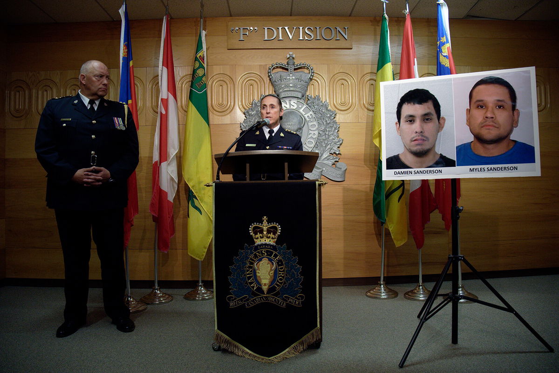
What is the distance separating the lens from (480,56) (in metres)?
3.59

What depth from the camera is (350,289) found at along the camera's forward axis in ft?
10.7

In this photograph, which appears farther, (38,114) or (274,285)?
(38,114)

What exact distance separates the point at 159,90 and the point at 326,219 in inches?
82.7

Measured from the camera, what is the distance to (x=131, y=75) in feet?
9.69

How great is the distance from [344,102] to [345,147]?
459 mm

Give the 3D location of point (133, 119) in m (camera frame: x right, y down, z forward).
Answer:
(-1.16, -0.54, 2.71)

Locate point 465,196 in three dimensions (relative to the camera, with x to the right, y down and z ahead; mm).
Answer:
(1928, 109, 3525)

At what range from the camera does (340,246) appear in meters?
3.40

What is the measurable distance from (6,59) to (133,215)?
2.35 metres

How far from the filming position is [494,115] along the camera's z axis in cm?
171

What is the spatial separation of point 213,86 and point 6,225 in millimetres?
2538

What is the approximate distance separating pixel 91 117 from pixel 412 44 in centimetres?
270

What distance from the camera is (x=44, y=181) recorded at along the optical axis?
3.46 meters

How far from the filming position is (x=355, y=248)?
3.41 m

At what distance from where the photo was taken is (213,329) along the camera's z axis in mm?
2262

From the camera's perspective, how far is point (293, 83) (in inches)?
132

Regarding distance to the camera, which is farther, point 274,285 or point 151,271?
point 151,271

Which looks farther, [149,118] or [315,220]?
[149,118]

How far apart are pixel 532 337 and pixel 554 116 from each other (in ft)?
8.96

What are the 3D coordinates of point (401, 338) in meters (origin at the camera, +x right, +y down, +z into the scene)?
(0.74, 0.92, 2.07)
